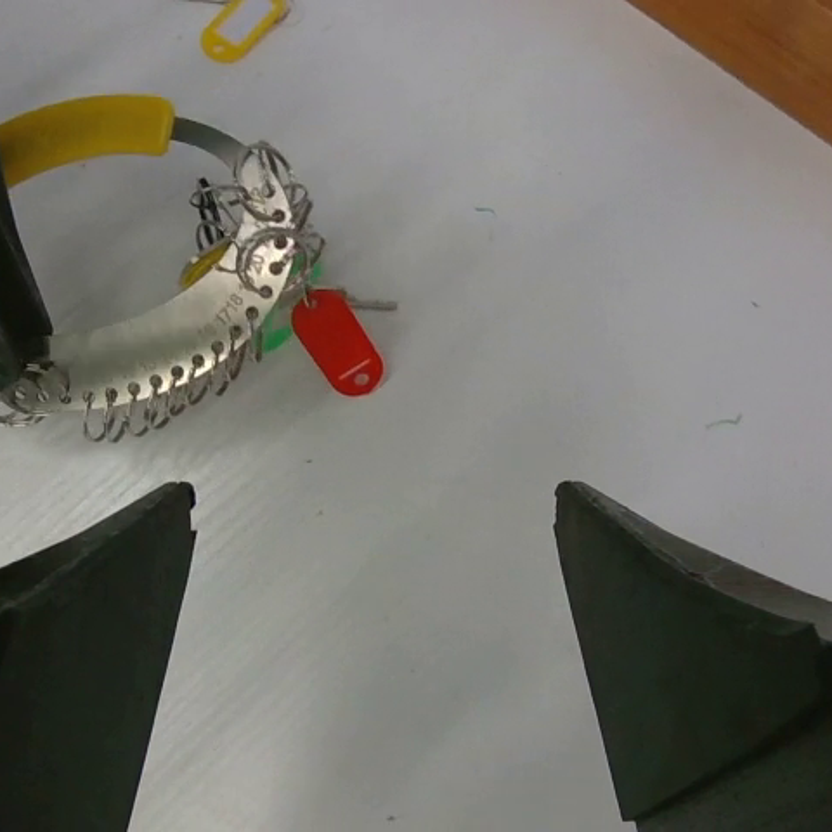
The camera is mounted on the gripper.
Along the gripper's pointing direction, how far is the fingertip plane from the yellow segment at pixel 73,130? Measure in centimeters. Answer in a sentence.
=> Depth-wise, along the approach, the yellow segment at pixel 73,130 lies in front of the fingers by 11.3 centimeters.
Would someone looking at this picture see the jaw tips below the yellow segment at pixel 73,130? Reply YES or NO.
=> YES.
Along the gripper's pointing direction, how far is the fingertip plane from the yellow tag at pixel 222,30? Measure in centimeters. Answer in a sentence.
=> Depth-wise, along the approach, the yellow tag at pixel 222,30 lies in front of the fingers by 26.3 centimeters.
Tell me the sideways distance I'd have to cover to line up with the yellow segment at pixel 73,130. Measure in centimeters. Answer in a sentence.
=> Taken left-right from the claw, the yellow segment at pixel 73,130 is located 9.1 centimeters left.
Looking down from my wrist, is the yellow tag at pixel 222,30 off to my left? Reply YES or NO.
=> YES
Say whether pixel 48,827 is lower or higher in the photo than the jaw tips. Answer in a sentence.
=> Pixel 48,827 is lower in the photo.
